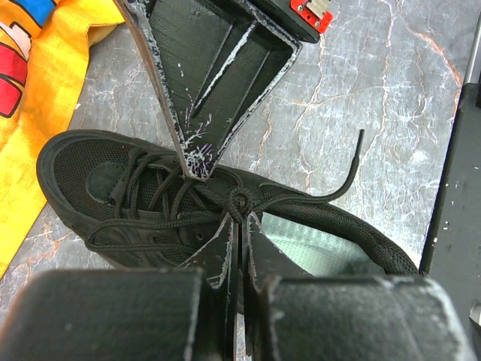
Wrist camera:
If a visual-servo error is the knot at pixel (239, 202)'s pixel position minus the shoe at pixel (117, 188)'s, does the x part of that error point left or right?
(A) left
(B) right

B

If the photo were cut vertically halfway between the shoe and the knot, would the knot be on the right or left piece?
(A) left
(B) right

B

